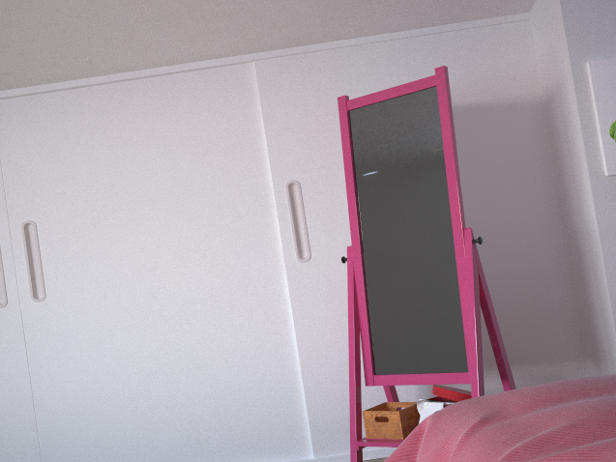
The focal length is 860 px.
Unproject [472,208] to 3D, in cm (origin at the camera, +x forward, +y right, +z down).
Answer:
(364, 69, -10)

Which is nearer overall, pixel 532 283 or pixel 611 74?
pixel 611 74

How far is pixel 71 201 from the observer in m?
3.60

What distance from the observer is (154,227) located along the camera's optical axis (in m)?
3.61

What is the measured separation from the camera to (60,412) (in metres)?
3.57

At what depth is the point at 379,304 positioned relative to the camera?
328 centimetres

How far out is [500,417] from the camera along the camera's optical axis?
2026 mm

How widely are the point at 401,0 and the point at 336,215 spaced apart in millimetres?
910

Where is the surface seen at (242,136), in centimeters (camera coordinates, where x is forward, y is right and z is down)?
(364, -28, -40)

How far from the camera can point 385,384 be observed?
3247mm

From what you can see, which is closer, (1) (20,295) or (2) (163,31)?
(2) (163,31)

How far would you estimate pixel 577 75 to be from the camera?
3305 mm

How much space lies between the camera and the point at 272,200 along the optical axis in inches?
143

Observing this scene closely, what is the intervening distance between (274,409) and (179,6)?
1.68 metres

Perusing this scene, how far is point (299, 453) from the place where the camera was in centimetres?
360

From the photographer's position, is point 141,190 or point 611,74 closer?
point 611,74

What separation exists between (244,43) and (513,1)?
112 centimetres

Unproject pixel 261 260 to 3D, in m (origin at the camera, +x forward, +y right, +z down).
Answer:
(3.62, -0.20, 0.12)

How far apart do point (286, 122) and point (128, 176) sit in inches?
28.0

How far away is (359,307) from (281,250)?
48cm

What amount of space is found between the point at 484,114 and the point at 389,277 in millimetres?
902
